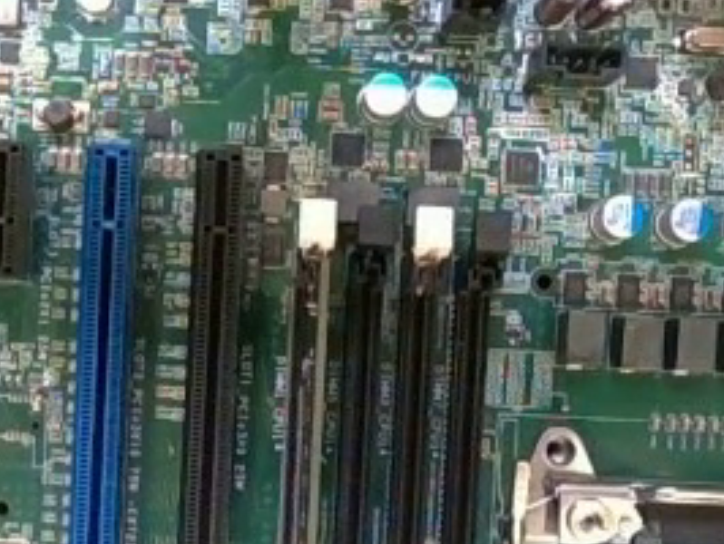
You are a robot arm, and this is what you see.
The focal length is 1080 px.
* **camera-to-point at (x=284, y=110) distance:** 21 cm.
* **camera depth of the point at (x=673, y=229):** 21 cm.
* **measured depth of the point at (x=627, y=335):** 21 cm.
